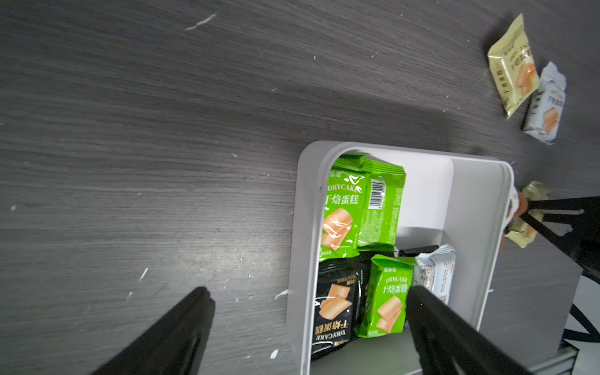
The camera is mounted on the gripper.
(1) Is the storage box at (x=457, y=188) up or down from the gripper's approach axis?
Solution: The gripper should go down.
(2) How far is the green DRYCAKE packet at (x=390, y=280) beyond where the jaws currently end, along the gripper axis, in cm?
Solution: Something like 7.2 cm.
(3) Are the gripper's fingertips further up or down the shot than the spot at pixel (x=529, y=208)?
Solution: The gripper's fingertips are further down in the shot.
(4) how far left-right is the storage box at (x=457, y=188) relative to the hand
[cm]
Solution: My estimate is 17.1 cm right.
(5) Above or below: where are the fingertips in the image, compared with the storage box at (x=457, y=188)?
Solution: In the image, the fingertips are below the storage box at (x=457, y=188).
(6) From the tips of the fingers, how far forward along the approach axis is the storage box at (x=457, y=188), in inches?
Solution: Around 5.5 in forward.
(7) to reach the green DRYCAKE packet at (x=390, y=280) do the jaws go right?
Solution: Yes
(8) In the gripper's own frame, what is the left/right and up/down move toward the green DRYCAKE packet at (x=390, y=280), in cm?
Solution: Go 8.1 cm right and 7.4 cm down.
